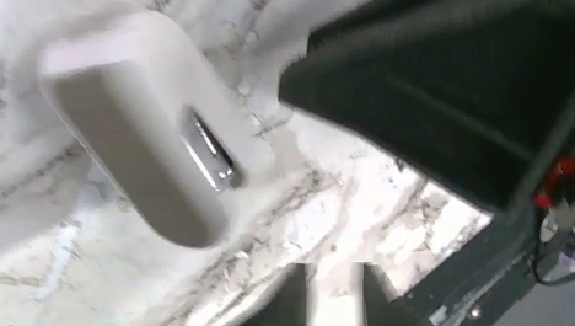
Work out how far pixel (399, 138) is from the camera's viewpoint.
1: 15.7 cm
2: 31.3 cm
1
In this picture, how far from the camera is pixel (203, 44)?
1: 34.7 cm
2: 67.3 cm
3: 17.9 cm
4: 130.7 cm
3
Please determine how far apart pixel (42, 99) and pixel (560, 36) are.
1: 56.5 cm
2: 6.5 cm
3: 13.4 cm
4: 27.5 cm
3
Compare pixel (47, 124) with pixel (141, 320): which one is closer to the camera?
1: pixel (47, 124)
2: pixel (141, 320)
1
